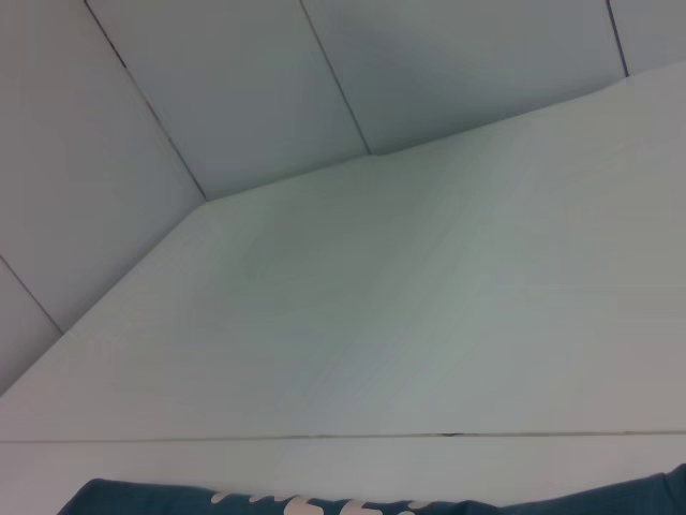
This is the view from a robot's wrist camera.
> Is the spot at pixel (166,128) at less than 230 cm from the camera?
yes
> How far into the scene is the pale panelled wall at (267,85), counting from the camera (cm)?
104.2
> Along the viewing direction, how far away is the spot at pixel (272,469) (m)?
0.509
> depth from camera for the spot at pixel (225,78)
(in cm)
107.0
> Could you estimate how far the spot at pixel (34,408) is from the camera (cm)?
81.2
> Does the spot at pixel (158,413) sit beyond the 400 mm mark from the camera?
yes
